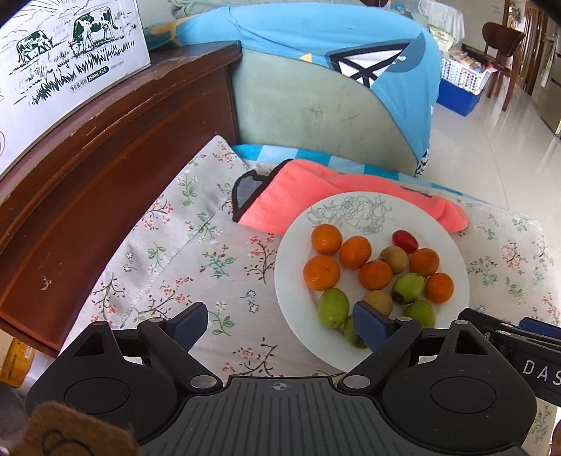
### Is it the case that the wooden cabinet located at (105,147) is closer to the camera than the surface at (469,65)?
Yes

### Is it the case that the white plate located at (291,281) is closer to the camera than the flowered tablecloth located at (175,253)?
Yes

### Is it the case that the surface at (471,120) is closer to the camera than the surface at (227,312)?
No

